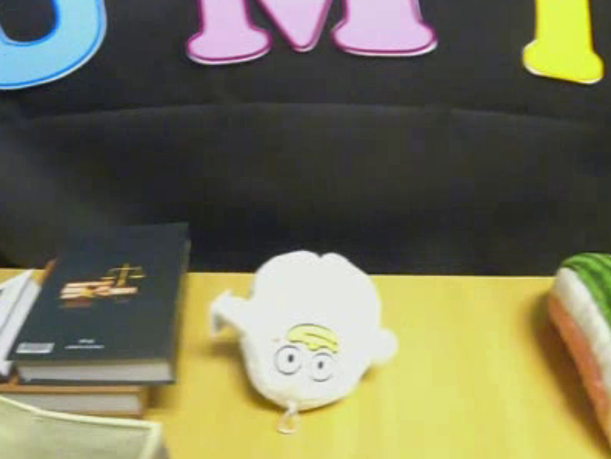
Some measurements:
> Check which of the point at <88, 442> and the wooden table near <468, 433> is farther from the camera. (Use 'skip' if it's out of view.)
the wooden table near <468, 433>
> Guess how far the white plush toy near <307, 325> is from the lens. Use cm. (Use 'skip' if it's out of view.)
48.3 cm
